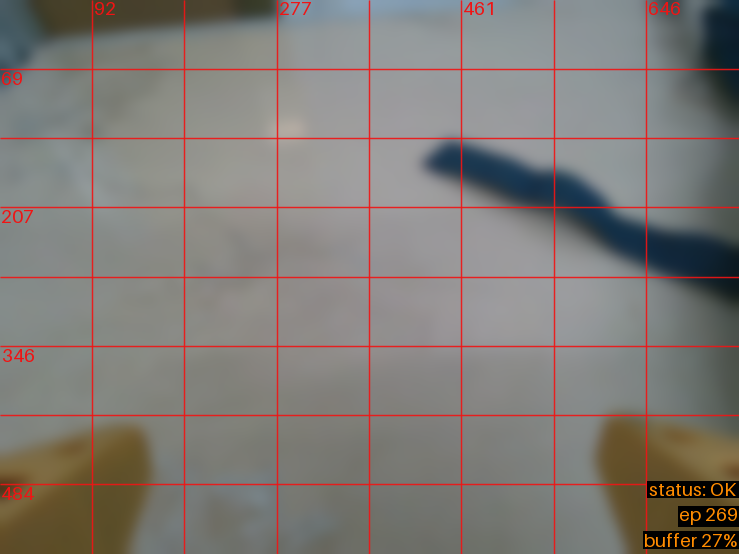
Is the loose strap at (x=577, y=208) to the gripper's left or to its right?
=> Right.
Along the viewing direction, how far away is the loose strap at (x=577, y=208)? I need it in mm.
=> 204 mm.
